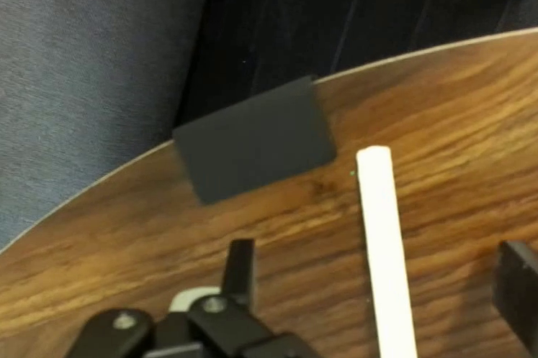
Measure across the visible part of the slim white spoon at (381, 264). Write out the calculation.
True size ≈ 1.2 cm
Opposite edges: (368, 266), (404, 261)
Size in pixels = √((404 − 368)² + (266 − 261)²) = 36 px
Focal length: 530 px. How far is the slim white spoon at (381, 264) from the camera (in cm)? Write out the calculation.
Depth = focal length × true size / size in pixels = 530 × 1.2 / 36 = 17.7 cm
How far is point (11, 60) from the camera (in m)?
0.825
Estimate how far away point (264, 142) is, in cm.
17.5
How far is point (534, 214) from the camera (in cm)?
16.8
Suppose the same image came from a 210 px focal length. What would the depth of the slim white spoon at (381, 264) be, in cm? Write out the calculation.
Depth = focal length × true size / size in pixels = 210 × 1.2 / 36 = 7.0 cm
